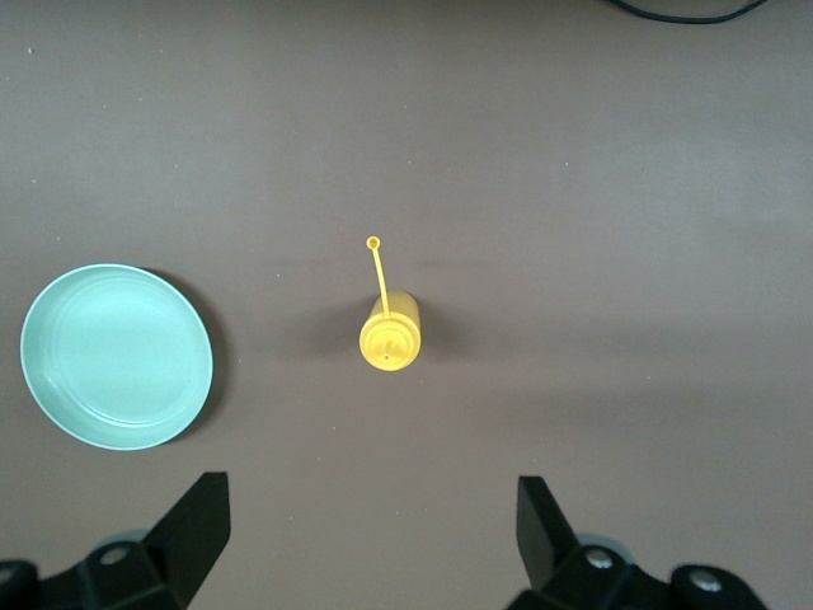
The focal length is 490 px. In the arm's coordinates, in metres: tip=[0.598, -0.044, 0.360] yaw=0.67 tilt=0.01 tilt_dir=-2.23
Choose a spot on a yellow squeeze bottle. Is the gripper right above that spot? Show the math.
Yellow squeeze bottle: at (390, 331)
Spot straight below the gripper: (396, 354)
Offset right in the picture ≈ -0.004 m
Offset up in the picture ≈ 0.017 m
Picture right, in the arm's axes = (cos(yaw), sin(yaw)) = (cos(0.67), sin(0.67)) = (0.784, 0.621)
Picture up, in the arm's axes = (-sin(yaw), cos(yaw)) = (-0.621, 0.784)
Move = offset right × picture right + offset up × picture up = -0.004 × (0.784, 0.621) + 0.017 × (-0.621, 0.784) = (-0.014, 0.011) m
Goal = tip + move = (0.598, -0.044) + (-0.014, 0.011) = (0.584, -0.033) m
Distance to move = √((-0.014)² + 0.011²) = 0.018 m
Lined up (within 0.02 m)? 0.018 < 0.02, so yes
